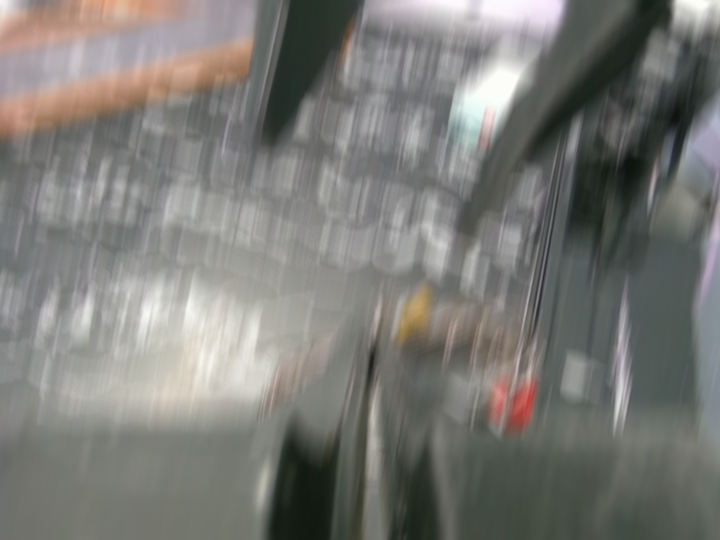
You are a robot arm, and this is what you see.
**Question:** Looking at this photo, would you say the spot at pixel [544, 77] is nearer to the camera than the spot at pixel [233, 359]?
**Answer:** Yes

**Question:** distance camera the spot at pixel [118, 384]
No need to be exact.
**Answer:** About 34 cm

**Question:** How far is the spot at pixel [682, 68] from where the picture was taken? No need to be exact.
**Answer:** About 33 cm

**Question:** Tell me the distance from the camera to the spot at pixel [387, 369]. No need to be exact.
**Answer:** About 10 cm

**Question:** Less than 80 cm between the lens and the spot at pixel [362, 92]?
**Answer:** Yes

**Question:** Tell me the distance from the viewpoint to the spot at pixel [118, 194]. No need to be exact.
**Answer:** About 45 cm

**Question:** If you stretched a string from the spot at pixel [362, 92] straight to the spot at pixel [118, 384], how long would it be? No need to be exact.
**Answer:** About 38 cm

